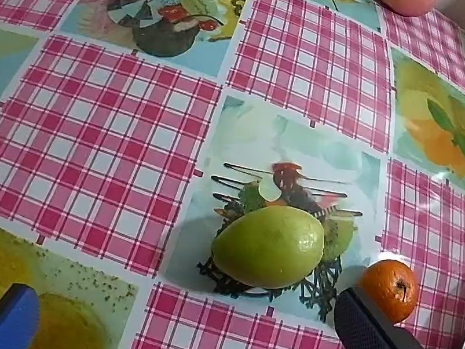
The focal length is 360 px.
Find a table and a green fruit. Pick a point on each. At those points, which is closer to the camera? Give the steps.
Table: at (85, 134), depth: about 19.7 cm
Green fruit: at (268, 248), depth: about 15.2 cm
Depths: 15.2 < 19.7
Closer: green fruit
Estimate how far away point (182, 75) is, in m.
0.219
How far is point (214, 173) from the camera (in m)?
0.198
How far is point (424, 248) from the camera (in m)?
0.197
